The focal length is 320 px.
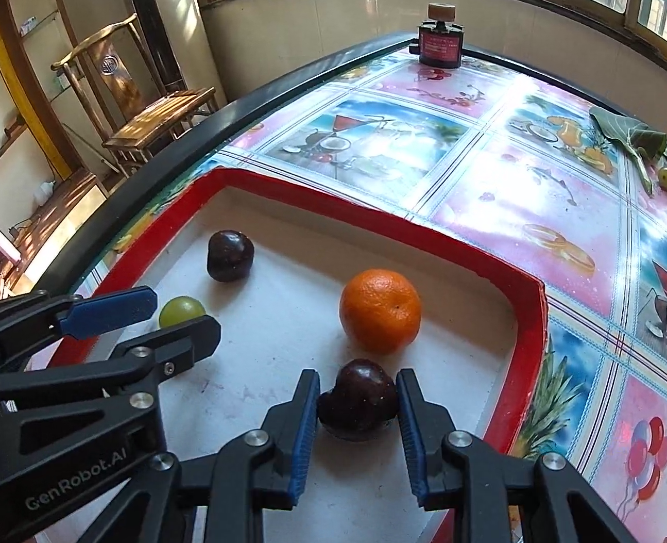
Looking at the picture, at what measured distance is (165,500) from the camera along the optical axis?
0.158 ft

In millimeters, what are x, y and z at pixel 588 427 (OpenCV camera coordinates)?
(117, 69, 97)

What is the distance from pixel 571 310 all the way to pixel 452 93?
9.93 inches

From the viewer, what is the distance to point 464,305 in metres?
0.136

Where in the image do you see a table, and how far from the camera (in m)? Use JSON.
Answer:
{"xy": [523, 192], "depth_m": 0.183}

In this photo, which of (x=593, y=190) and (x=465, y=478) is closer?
(x=465, y=478)

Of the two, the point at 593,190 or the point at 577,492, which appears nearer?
the point at 577,492

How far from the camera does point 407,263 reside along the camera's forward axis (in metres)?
0.147

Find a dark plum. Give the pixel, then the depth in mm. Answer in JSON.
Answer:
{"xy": [359, 398], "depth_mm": 98}

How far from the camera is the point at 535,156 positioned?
0.677 ft

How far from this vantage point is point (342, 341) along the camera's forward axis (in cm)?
13.7

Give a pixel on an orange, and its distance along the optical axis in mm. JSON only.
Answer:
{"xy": [379, 309], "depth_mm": 114}

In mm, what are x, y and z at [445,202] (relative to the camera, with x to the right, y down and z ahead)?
(68, -43, 183)

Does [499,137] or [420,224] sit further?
[499,137]

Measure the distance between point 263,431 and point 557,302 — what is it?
151mm

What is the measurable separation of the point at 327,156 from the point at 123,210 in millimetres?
175

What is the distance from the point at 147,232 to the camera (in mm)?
162

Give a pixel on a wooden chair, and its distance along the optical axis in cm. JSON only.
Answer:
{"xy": [153, 100], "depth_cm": 119.1}

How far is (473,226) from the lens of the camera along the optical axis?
0.170 m

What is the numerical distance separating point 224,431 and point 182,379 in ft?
0.115

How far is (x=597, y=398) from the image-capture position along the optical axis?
0.338ft

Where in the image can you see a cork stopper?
(441, 13)
